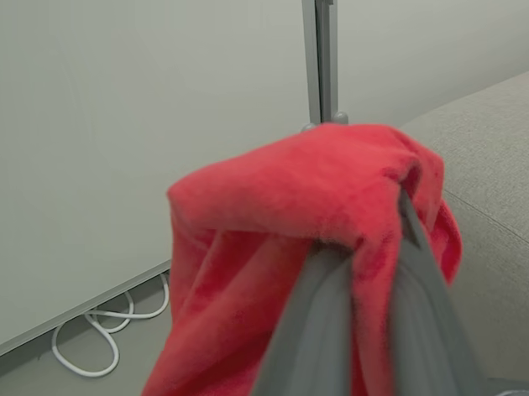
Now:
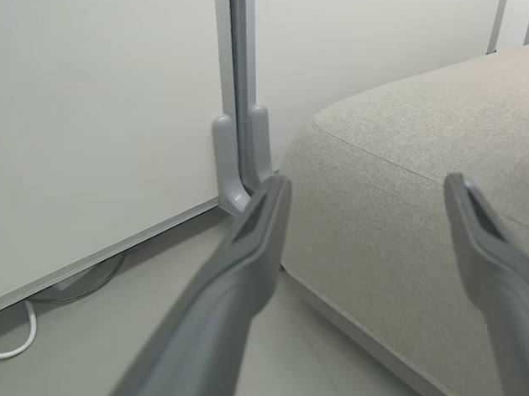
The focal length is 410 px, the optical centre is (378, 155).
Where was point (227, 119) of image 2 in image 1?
[313, 126]
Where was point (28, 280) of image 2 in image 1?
[164, 259]
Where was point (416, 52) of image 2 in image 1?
[492, 49]
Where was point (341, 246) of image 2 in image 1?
hidden
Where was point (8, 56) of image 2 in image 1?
[149, 94]
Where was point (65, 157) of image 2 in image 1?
[190, 167]
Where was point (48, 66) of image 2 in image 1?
[177, 98]
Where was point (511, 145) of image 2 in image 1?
out of view
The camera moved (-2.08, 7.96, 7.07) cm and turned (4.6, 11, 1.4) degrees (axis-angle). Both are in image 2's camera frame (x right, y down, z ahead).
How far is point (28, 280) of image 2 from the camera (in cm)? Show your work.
Match in image 1: (164, 259)
Lens distortion: too large to triangulate
Depth by eye ~ 55.9 cm
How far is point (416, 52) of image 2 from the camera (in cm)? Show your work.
Match in image 1: (492, 49)
Lens distortion: small
With the camera's turn undone = (492, 49) rotated by (-4.6, -11, -1.4) degrees = (407, 85)
Parallax in y = 85 - 52 = 33 px
Pixels from centre = 85 - 155 = -70 px
Depth = (focal length * move down - pixels from centre * move ahead) / parallax = (410 * 7.96 - (-70) * 7.07) / 33 = (3263.6 - (-494.9)) / 33 = 3758.5 / 33 = 113.9 cm
